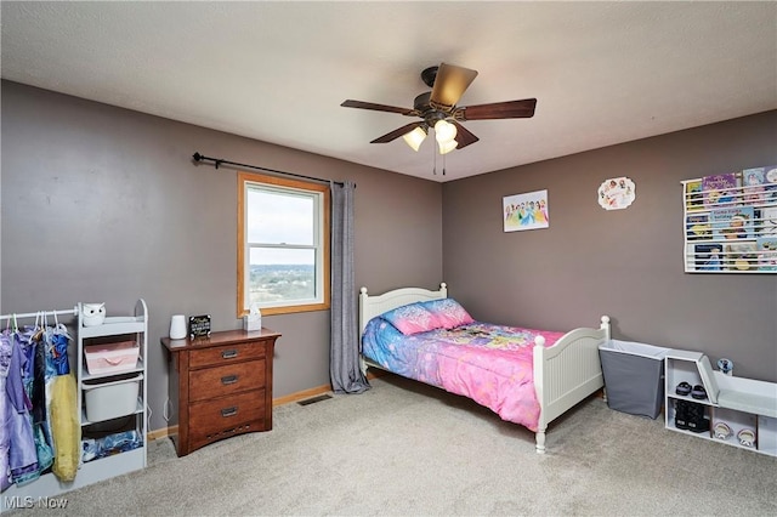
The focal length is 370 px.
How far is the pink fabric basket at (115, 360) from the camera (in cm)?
235.7
